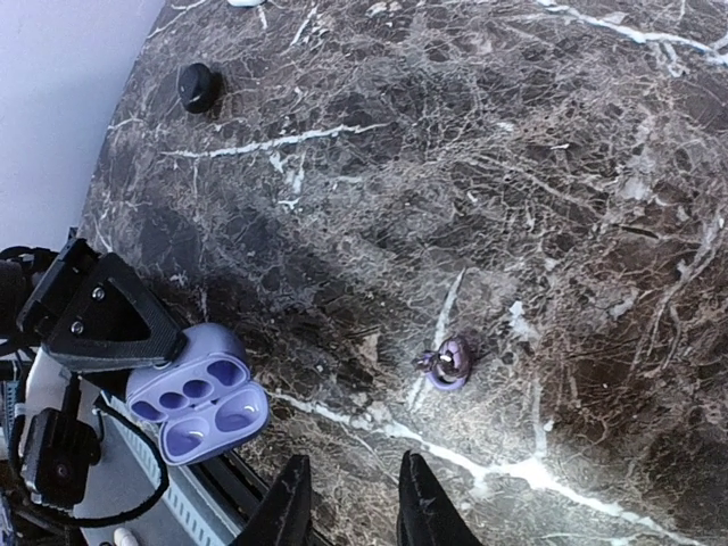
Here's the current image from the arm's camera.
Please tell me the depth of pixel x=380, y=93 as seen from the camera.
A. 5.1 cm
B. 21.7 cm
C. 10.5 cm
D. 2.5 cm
B. 21.7 cm

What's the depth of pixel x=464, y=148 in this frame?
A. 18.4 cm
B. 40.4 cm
A. 18.4 cm

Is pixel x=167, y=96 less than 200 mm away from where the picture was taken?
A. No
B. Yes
A. No

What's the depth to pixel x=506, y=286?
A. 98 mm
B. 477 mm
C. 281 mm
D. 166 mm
D. 166 mm

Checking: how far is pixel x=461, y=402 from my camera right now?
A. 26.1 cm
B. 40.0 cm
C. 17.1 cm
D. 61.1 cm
C. 17.1 cm

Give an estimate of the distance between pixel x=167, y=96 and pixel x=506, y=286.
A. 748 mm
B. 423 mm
B. 423 mm

